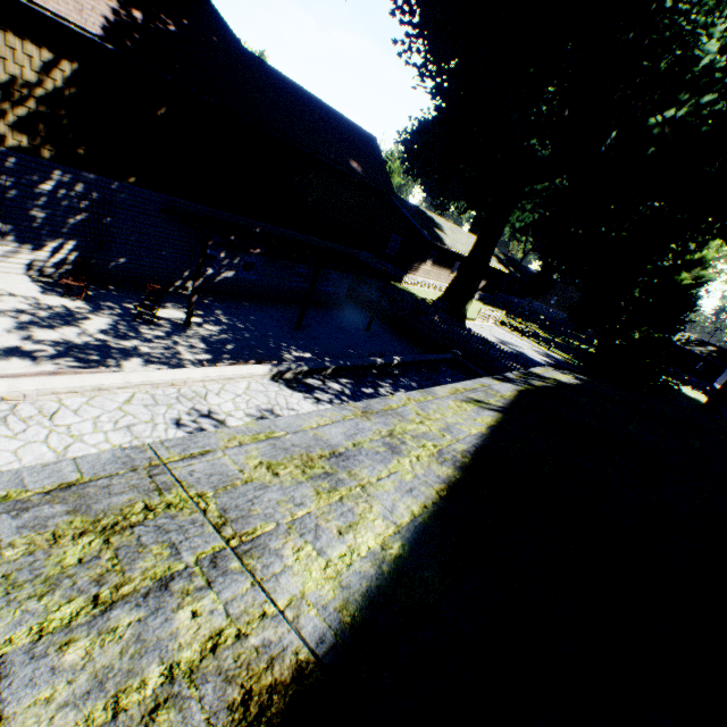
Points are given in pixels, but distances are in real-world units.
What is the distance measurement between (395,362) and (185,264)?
9199 millimetres

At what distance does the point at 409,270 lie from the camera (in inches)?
1264

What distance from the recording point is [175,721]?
3.38ft

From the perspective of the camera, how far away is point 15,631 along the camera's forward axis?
115 cm

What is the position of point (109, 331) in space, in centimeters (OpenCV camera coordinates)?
(-725, -92, 1038)

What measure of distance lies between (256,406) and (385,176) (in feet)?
53.5

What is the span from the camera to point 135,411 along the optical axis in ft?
21.6

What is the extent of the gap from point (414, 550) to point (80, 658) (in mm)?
1377

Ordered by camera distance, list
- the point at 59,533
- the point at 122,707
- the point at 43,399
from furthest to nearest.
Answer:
the point at 43,399, the point at 59,533, the point at 122,707

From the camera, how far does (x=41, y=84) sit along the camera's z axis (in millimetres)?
9508

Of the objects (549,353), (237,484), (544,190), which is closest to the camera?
(237,484)

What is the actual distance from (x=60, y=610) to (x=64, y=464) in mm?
908

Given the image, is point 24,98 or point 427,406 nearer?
point 427,406

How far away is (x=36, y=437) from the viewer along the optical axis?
537 centimetres

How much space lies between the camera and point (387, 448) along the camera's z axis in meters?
2.92

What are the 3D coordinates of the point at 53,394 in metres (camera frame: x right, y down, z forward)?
(-5.18, 0.52, 6.08)

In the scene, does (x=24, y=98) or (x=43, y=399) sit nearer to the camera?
(x=43, y=399)

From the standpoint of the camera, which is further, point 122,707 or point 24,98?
point 24,98

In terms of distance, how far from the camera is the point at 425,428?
348 cm

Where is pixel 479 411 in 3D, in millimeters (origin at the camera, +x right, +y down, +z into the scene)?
(1400, 581, 4371)

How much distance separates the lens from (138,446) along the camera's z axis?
2.18 metres

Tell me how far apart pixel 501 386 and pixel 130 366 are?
8922 millimetres

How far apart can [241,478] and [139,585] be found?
77cm
